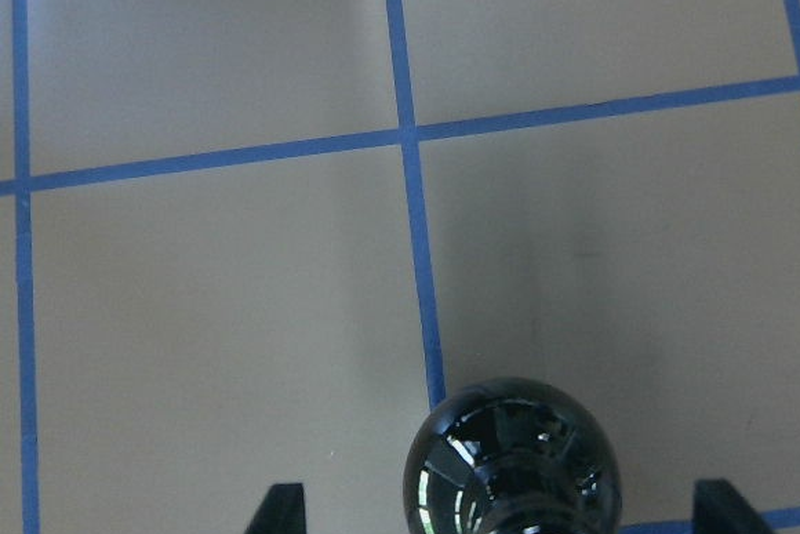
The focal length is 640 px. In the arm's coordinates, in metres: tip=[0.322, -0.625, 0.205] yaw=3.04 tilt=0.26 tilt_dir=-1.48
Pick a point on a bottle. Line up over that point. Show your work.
Bottle: pixel (513, 502)
Spot straight below the gripper: (491, 467)
Error right in the picture ≈ 0.005 m
Error up in the picture ≈ -0.003 m
Picture right, in the arm's axes = (cos(yaw), sin(yaw)) = (cos(3.04), sin(3.04)) = (-0.995, 0.101)
Picture up, in the arm's axes = (-sin(yaw), cos(yaw)) = (-0.101, -0.995)
Move = error right × picture right + error up × picture up = 0.005 × (-0.995, 0.101) + (-0.003) × (-0.101, -0.995) = (-0.005, 0.003) m
New position = tip + move = (0.322, -0.625) + (-0.005, 0.003) = (0.317, -0.622) m
Distance to move = √((-0.005)² + 0.003²) = 0.006 m
Lined up before moving (within 0.02 m)? 0.006 < 0.02, so yes
